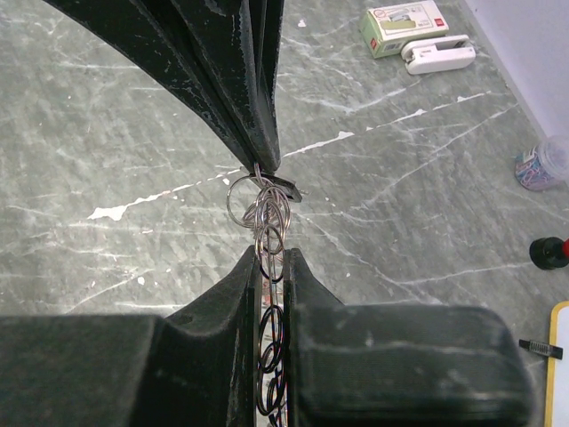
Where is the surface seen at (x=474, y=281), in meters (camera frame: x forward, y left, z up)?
(0.427, -0.225, -0.087)

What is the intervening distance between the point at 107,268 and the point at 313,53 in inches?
14.71

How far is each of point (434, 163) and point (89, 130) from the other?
0.429 m

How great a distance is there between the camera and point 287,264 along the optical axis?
122 mm

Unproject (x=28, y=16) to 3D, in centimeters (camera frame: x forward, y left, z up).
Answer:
(42.5, 32.2, 23.9)

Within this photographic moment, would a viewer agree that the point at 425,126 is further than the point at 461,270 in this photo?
Yes

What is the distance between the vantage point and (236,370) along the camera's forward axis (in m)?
0.073

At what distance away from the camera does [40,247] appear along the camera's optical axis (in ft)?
1.169

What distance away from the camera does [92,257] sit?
362 millimetres

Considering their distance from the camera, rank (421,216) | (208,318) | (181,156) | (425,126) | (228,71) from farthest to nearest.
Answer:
(425,126)
(421,216)
(181,156)
(228,71)
(208,318)

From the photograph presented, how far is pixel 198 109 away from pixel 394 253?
35.4 centimetres

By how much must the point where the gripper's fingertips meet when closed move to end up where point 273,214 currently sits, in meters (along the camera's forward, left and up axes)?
(0.008, 0.005, 0.015)

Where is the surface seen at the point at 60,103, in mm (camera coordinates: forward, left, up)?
(402, 268, 125)

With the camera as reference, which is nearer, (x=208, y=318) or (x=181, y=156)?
(x=208, y=318)

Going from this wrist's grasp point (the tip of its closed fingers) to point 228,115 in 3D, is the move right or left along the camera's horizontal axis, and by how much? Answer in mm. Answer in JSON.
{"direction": "left", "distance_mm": 18}

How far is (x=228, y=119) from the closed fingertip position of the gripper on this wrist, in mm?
60

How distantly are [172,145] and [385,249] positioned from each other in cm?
28.1

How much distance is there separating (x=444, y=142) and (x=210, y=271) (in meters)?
0.350

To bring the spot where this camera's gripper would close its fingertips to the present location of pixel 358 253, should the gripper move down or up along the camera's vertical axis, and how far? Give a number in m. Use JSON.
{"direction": "down", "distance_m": 0.033}

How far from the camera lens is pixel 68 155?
0.387 meters

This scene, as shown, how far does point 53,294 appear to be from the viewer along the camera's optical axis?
0.347 meters

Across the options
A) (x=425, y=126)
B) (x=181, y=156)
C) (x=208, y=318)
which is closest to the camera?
(x=208, y=318)

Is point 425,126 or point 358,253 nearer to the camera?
point 358,253

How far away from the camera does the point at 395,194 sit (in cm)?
44.1

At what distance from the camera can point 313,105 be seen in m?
0.457

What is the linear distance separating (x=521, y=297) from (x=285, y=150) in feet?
1.134

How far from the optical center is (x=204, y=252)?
38.3 cm
